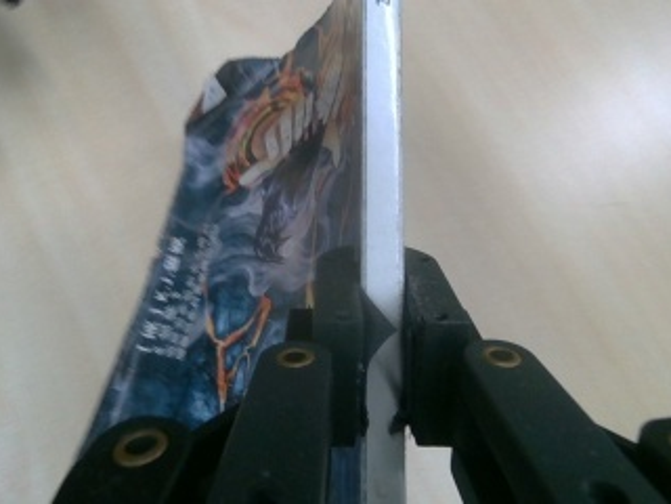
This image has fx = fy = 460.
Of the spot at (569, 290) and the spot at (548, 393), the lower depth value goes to the spot at (548, 393).
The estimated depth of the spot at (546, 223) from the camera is 27.5cm.
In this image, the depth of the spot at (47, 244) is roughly 22.2cm.
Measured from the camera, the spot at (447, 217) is 26.4cm away.
